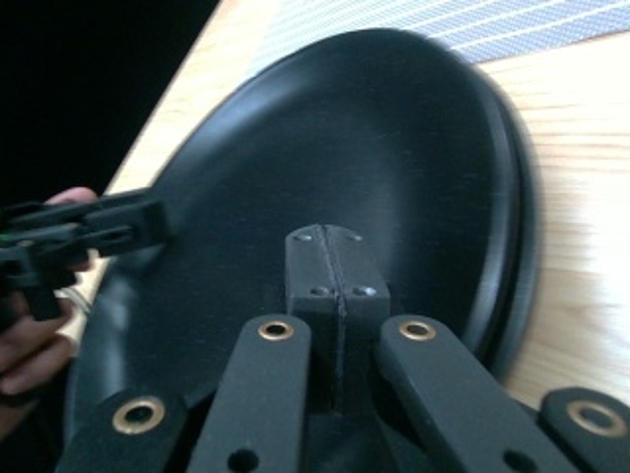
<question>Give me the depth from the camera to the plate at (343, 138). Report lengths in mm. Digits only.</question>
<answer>195</answer>
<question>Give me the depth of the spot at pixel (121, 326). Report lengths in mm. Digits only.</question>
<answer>230</answer>
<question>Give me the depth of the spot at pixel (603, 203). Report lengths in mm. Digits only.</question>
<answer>137</answer>
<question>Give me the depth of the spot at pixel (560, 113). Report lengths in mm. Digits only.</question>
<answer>161</answer>
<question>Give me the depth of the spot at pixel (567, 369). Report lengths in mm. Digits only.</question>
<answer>123</answer>
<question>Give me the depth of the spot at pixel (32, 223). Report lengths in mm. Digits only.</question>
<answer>235</answer>
